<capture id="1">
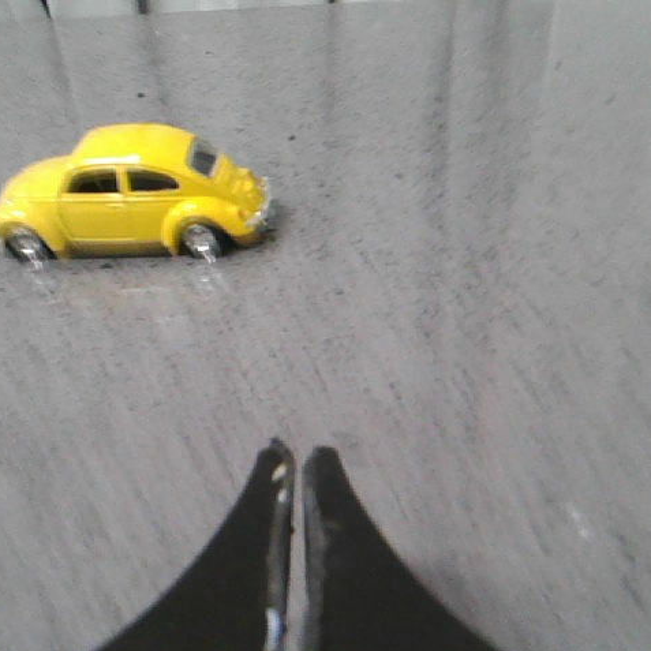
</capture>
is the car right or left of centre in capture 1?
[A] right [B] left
[B]
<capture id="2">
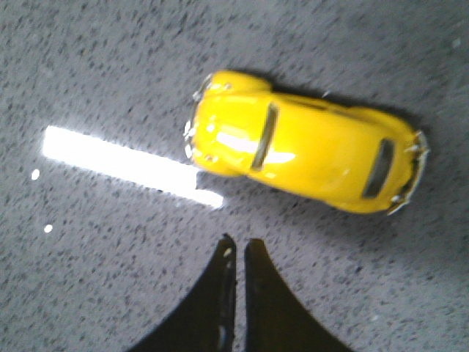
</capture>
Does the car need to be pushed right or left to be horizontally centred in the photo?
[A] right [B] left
[B]
